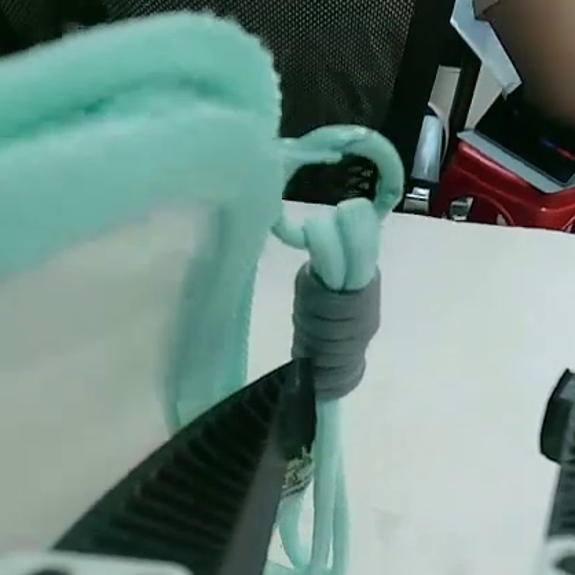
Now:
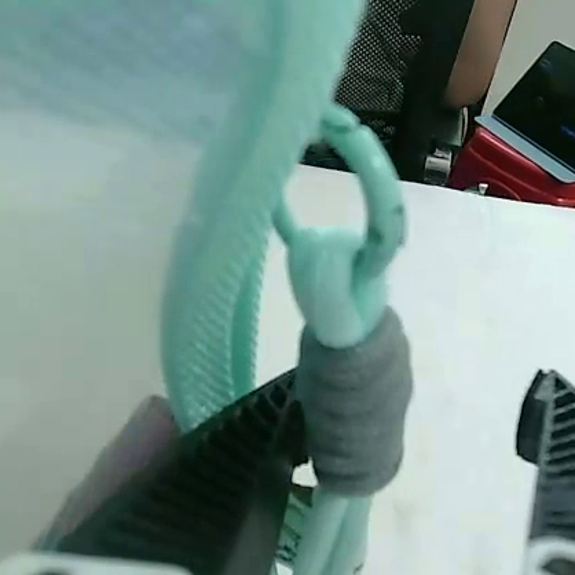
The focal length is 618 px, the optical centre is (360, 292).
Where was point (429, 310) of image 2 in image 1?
[410, 331]
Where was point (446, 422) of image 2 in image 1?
[428, 436]
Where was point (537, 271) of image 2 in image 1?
[510, 289]
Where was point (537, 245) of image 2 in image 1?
[510, 264]
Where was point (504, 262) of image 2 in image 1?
[479, 281]
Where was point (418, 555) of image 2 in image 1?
[405, 559]
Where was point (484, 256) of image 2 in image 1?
[461, 277]
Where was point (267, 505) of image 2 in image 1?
on the gripper
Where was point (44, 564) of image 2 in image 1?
on the gripper
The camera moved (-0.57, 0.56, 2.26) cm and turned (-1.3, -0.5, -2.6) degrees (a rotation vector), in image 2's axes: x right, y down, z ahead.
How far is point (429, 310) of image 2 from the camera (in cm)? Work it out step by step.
Match in image 1: (410, 331)
Lens distortion: small
Without the rotation = (410, 331) rotated by (1.3, 0.5, 2.6) degrees = (414, 319)
Parallax in x = 414 - 429 = -15 px
Pixels from centre = 414 - 360 = 54 px
Depth = (focal length * move right - pixels from centre * move ahead) / parallax = (618 * (-0.57) - 54 * 2.26) / (-15) = (-352.26 - 122.04) / (-15) = -474.3 / (-15) = 31.6 cm
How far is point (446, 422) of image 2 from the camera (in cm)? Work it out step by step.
Match in image 1: (428, 436)
Lens distortion: small
Without the rotation = (428, 436) rotated by (1.3, 0.5, 2.6) degrees = (427, 424)
Parallax in x = 427 - 446 = -19 px
Pixels from centre = 427 - 360 = 67 px
Depth = (focal length * move right - pixels from centre * move ahead) / parallax = (618 * (-0.57) - 67 * 2.26) / (-19) = (-352.26 - 151.42) / (-19) = -503.68 / (-19) = 26.5 cm
